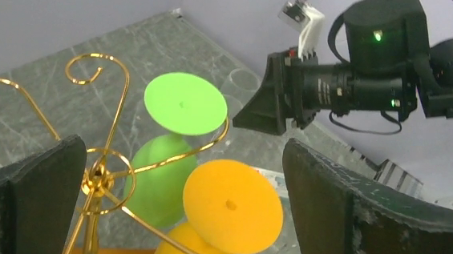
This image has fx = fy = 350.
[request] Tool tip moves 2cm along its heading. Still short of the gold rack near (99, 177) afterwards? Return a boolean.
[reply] True
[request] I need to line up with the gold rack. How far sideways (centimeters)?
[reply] Left by 6.7cm.
